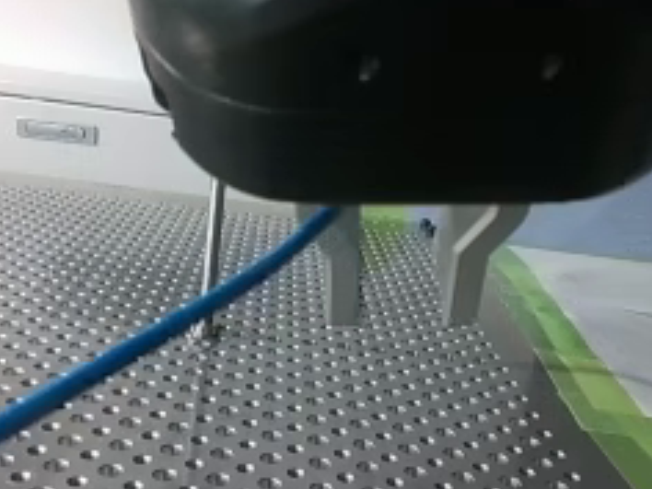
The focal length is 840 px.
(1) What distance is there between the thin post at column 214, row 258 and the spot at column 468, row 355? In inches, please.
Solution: 6.3in or so.
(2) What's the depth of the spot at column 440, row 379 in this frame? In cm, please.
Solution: The spot at column 440, row 379 sits about 44.5cm away.
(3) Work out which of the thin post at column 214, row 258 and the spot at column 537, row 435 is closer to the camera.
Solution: The spot at column 537, row 435.
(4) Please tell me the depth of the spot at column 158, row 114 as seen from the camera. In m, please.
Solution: That's 1.267m.
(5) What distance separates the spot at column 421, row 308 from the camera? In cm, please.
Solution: Roughly 57.0cm.
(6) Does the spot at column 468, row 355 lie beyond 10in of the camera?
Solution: Yep.
